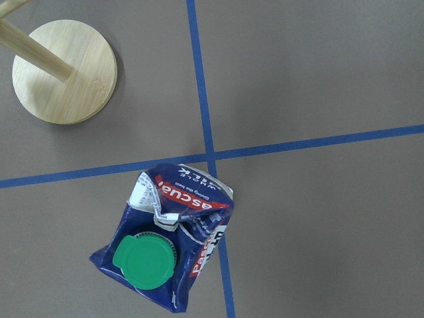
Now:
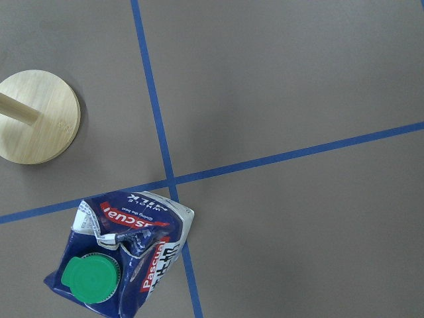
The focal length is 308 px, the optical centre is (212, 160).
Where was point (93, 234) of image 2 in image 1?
[151, 211]
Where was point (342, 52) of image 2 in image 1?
[413, 29]
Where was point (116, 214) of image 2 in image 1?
[170, 189]
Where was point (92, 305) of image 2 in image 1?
[144, 290]
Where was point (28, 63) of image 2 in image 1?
[63, 12]
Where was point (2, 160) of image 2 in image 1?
[31, 117]
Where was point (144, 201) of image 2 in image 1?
[197, 177]
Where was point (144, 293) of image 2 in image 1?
[193, 278]
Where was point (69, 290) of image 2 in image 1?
[119, 272]
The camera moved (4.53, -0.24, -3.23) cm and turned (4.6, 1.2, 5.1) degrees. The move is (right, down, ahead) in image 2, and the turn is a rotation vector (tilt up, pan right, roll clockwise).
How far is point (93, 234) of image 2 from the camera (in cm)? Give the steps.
Match in image 1: (151, 211)
Lens distortion: small
Corrected for the turn = (151, 211) rotated by (-4.6, -1.2, -5.1) degrees = (149, 243)
Parallax in x = 149 - 93 = 56 px
Pixels from centre = 149 - 212 = -63 px
Depth = (focal length × move right - pixels from centre × move ahead) / parallax = (308 × 4.53 - (-63) × (-3.23)) / 56 = (1395.24 - 203.49) / 56 = 1191.75 / 56 = 21.3 cm
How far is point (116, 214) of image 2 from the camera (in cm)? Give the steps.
Match in image 1: (170, 189)
Lens distortion: small
Corrected for the turn = (170, 189) rotated by (-4.6, -1.2, -5.1) degrees = (167, 218)
Parallax in x = 167 - 116 = 51 px
Pixels from centre = 167 - 212 = -45 px
Depth = (focal length × move right - pixels from centre × move ahead) / parallax = (308 × 4.53 - (-45) × (-3.23)) / 51 = (1395.24 - 145.35) / 51 = 1249.89 / 51 = 24.5 cm
